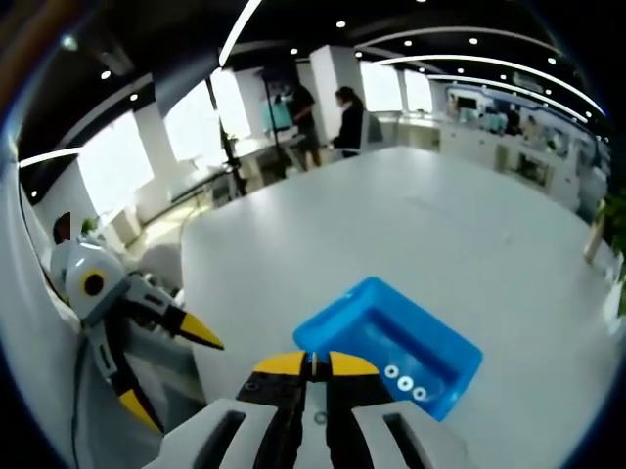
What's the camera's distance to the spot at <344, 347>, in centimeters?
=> Maybe 23 cm.
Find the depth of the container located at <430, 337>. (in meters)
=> Around 0.19 m.
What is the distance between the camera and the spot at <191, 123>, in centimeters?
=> 282 cm or so.
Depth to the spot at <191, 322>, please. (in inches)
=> Its depth is about 7 in.
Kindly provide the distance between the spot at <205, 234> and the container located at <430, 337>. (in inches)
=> ~24 in
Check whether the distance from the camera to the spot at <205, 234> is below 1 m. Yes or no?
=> Yes.
